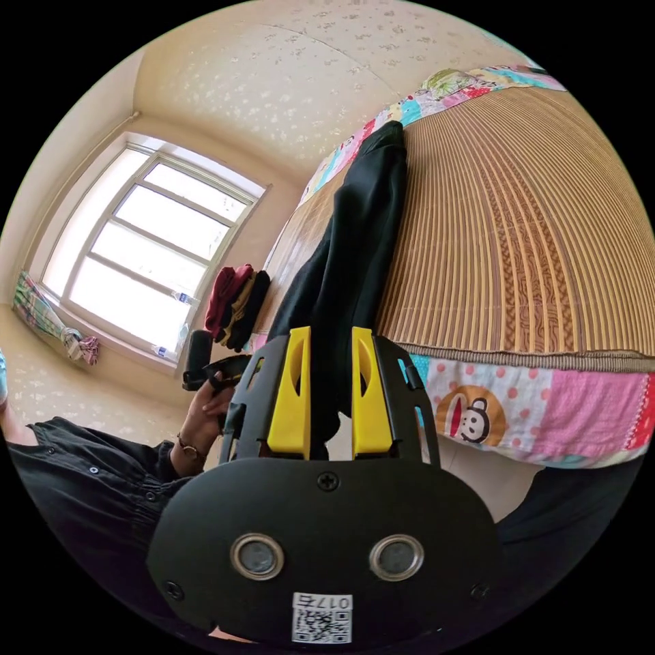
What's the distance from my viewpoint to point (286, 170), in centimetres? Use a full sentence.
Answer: The range from the camera to point (286, 170) is 144.3 cm.
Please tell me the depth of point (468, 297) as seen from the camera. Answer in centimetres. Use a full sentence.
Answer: Along the camera's viewing axis, point (468, 297) is 15.6 cm out.
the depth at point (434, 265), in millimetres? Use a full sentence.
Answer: From the viewpoint of this photo, point (434, 265) is 199 mm away.
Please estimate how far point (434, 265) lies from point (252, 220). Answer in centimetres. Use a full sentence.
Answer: The vector from point (434, 265) to point (252, 220) has a length of 174.1 cm.
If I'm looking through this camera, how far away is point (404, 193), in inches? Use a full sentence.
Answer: From where the picture was taken, point (404, 193) is about 10.8 in away.
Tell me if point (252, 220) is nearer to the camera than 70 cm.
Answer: No.
